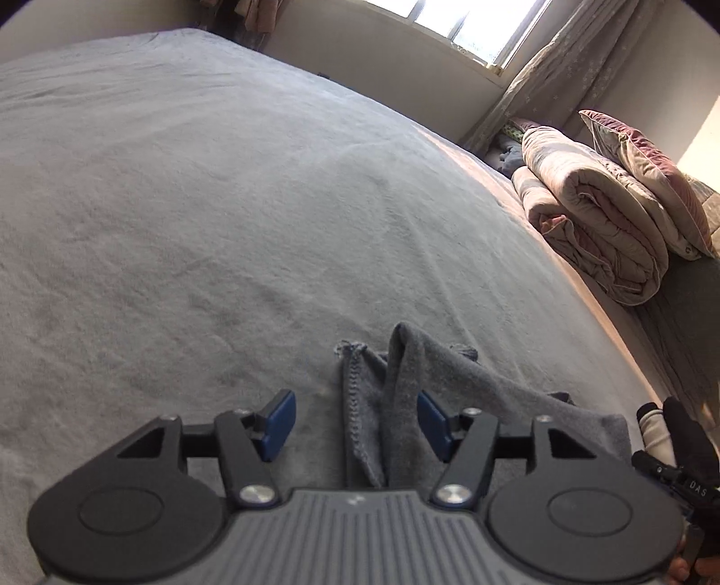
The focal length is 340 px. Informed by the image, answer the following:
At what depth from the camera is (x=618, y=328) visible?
624 millimetres

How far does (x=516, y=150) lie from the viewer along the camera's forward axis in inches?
56.18

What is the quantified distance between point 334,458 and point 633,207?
3.256 feet

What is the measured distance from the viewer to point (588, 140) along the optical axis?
5.274 ft

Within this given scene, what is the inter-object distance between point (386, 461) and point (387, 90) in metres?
2.28

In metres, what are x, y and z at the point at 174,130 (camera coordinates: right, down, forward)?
(-0.216, -0.224, 0.317)

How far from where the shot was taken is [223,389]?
0.544ft

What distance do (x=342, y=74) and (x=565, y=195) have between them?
5.849 ft

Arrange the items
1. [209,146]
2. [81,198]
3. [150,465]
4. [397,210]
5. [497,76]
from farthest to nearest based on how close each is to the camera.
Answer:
[497,76] → [397,210] → [209,146] → [81,198] → [150,465]

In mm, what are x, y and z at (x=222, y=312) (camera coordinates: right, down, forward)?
(-81, -3, 197)

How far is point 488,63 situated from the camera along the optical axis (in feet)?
5.36

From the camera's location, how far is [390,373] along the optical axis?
19.4 cm

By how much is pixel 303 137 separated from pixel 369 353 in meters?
0.41

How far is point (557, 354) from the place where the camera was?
1.217ft

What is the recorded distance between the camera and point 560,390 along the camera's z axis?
31.9 cm

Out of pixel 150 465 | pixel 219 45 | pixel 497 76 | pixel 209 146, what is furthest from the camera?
pixel 497 76

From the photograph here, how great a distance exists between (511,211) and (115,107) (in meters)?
0.86

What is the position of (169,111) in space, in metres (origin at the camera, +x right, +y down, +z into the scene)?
(-0.254, -0.283, 0.347)

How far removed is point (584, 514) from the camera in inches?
1.84

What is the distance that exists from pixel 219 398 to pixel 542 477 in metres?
0.15

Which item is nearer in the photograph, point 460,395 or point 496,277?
point 460,395

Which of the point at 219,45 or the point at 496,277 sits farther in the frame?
the point at 219,45

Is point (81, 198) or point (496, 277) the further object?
point (496, 277)
